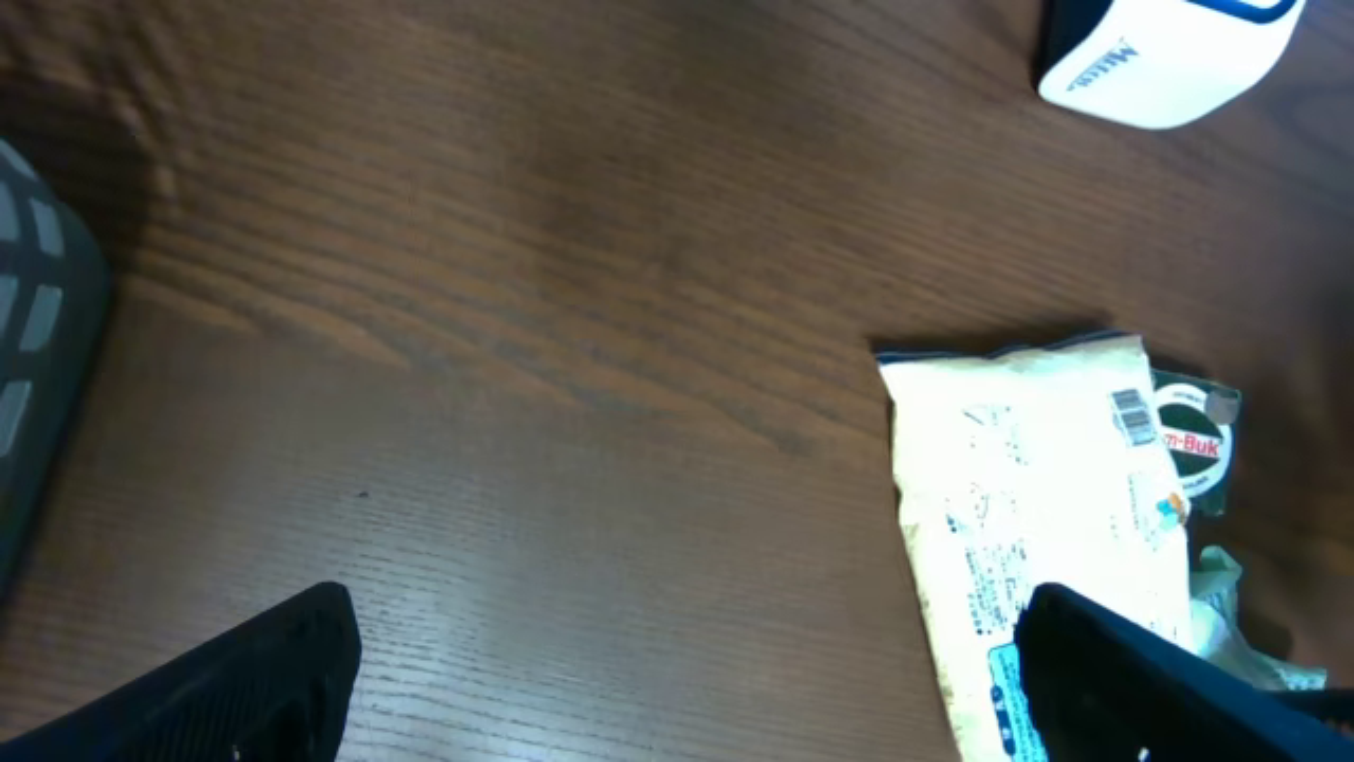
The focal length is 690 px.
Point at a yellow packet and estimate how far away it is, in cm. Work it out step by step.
Position in the image: (1016, 509)
Opposite edges: (910, 563), (1185, 528)
Span in the image = sqrt((1185 - 910)^2 + (563 - 528)^2) = 277 px
True span: about 11.5 cm
Distance from the camera = focal length * true span / span in the image = 690 * 11.5 / 277 = 28.6 cm
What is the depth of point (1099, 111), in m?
0.340
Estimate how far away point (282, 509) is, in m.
0.274
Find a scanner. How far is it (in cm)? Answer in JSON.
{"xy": [1156, 51], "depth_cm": 29.5}
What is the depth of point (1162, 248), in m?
0.355
